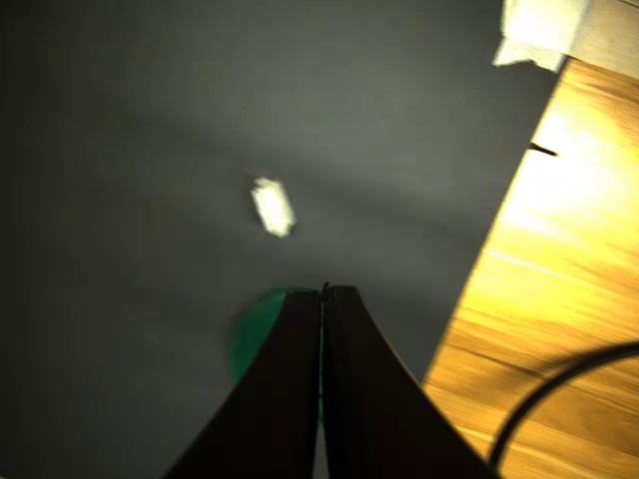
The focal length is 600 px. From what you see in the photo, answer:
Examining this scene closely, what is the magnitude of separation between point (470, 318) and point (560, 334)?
0.135ft

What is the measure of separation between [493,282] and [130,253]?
16.9cm

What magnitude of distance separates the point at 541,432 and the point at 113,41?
26.6 centimetres

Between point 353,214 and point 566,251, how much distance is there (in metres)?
0.10

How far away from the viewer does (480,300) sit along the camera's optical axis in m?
0.28

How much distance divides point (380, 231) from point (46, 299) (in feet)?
0.53

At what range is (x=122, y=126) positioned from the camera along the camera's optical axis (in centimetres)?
27.0

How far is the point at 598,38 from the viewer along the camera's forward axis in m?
0.25

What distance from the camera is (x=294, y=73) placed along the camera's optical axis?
26.0cm

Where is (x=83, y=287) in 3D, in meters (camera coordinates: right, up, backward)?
(-0.112, -0.023, -0.290)

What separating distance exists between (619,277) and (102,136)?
23.9 centimetres

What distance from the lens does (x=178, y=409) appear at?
306mm

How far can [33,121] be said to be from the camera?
0.887 feet

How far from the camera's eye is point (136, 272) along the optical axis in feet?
0.94

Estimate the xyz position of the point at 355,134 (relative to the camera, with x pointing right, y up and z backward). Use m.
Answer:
(0.016, 0.046, -0.265)

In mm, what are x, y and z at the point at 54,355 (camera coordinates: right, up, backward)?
(-130, -57, -300)

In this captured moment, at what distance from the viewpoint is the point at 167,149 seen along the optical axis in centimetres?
27.2

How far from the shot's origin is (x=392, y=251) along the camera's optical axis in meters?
0.28
